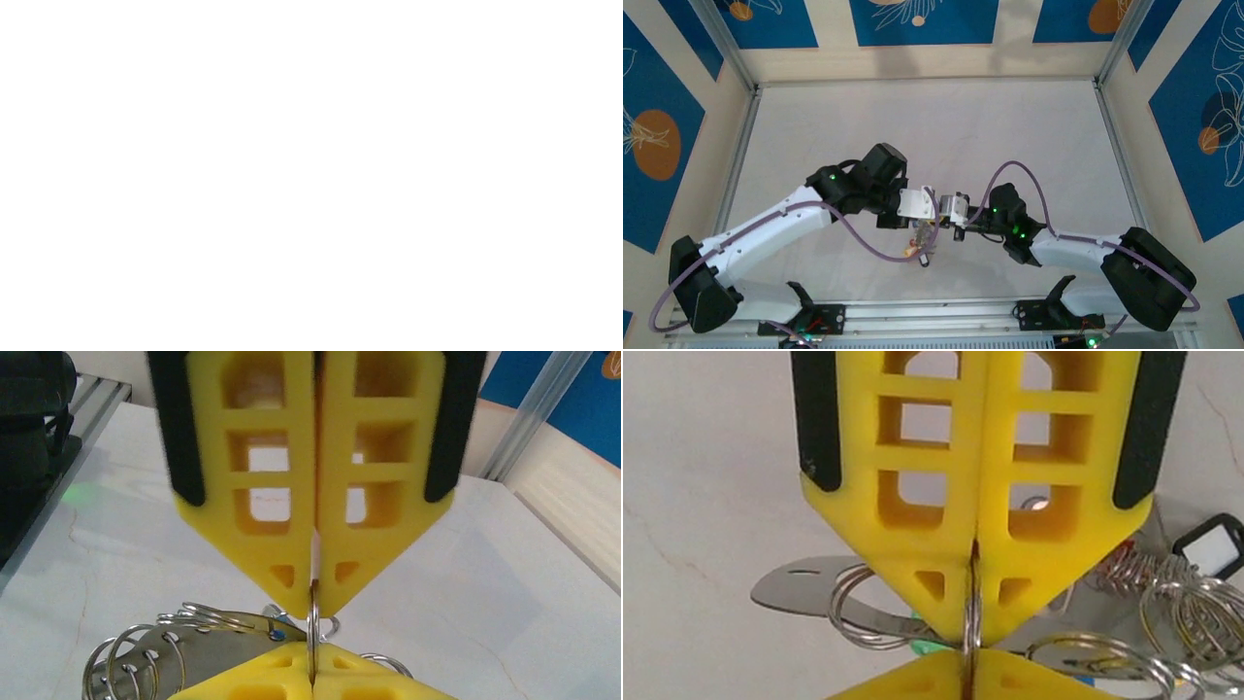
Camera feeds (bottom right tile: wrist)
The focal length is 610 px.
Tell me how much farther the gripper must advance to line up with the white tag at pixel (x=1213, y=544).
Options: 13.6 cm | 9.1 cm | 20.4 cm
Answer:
13.6 cm
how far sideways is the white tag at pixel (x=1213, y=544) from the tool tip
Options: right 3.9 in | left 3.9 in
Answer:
right 3.9 in
